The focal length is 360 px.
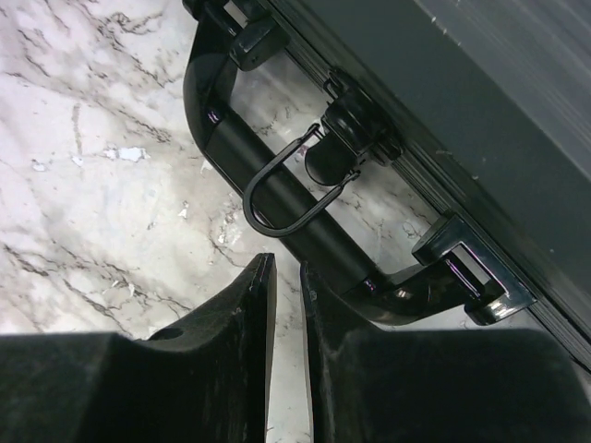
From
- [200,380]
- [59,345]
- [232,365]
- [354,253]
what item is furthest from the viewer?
[354,253]

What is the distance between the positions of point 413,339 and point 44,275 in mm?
220

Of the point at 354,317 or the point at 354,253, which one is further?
the point at 354,253

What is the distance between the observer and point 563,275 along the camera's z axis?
2.91 inches

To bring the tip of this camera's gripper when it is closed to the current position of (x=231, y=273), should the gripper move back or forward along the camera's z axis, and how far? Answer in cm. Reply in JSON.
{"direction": "forward", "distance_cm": 2.9}

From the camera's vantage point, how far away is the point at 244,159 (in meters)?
0.150

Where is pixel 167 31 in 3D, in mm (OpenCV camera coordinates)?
(-64, -95, 176)

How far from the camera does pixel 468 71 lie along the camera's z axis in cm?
6.7

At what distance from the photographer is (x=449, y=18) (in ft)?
0.217

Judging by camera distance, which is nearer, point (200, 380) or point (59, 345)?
point (59, 345)

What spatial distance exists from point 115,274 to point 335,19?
0.167 m

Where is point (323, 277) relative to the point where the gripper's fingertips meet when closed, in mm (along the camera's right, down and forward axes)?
(17, 3, 5)

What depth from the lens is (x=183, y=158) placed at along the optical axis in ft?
0.586

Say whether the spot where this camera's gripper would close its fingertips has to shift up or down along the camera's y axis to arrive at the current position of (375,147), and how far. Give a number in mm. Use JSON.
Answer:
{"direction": "up", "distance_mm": 44}

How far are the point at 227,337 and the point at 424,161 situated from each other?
0.070 meters

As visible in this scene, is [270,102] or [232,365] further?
[270,102]

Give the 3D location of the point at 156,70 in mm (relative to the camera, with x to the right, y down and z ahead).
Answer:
(-70, -76, 178)

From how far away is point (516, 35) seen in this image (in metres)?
0.065

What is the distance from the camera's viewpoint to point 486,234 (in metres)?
0.104

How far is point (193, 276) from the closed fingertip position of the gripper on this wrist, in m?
0.057

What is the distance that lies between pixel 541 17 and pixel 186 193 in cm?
15.4

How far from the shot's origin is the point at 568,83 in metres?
0.064

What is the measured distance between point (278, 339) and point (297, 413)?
0.039 meters

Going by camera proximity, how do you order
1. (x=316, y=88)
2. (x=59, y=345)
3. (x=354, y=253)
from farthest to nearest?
1. (x=316, y=88)
2. (x=354, y=253)
3. (x=59, y=345)

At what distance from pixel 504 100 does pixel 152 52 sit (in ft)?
0.555

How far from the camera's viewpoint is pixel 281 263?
0.174 m

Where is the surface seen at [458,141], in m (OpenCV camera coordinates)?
(0.033, -0.017, 0.073)
